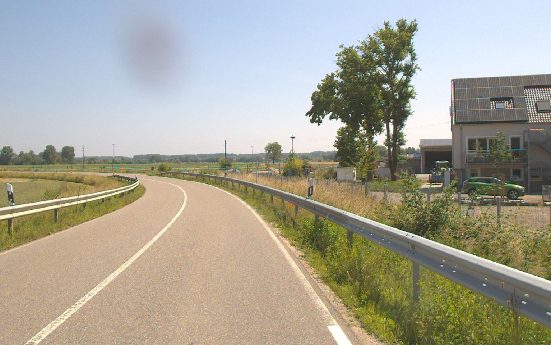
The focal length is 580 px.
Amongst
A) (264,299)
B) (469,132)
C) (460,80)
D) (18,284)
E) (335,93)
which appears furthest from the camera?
(335,93)

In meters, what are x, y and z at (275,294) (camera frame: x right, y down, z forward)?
(0.00, 1.47, 7.38)

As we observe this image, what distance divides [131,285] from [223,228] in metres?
8.19

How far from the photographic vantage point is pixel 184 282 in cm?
820

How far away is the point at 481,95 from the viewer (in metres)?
56.7

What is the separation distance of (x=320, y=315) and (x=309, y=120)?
67158 mm

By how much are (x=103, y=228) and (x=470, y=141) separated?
4300cm

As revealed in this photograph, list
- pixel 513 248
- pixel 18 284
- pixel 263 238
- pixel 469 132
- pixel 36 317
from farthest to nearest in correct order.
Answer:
pixel 469 132
pixel 263 238
pixel 513 248
pixel 18 284
pixel 36 317

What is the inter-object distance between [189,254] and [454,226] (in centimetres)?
618

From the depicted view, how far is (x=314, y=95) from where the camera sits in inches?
2812

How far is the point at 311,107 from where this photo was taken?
72.2 meters

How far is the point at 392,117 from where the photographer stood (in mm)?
66084

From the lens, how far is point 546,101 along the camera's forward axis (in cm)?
5418

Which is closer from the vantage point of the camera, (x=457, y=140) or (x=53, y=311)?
(x=53, y=311)

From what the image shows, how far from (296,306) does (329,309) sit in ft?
1.26

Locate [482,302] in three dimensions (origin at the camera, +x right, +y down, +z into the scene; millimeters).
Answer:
(1963, 1178, 5587)

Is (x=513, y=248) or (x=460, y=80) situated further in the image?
(x=460, y=80)

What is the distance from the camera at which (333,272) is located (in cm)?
868

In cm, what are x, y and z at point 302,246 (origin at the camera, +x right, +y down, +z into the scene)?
(57, 148, 1216)

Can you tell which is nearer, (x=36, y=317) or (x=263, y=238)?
(x=36, y=317)

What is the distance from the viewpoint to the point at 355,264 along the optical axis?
8.43 m

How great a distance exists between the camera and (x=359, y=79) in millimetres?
63919

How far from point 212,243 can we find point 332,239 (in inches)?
105
